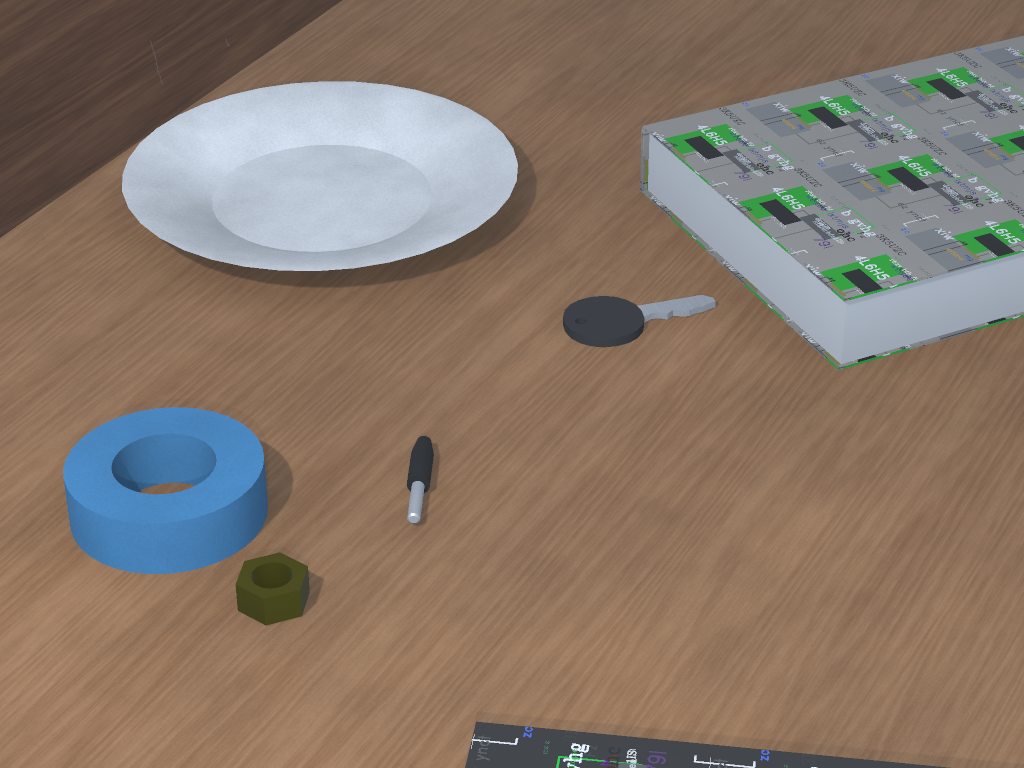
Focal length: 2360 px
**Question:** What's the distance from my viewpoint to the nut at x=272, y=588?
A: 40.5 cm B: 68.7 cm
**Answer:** B

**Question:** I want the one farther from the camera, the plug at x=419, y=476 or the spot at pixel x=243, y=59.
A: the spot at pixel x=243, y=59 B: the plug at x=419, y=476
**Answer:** A

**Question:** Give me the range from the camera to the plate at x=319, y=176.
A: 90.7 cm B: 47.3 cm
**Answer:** A

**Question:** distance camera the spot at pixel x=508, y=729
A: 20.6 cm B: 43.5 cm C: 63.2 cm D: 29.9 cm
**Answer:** C

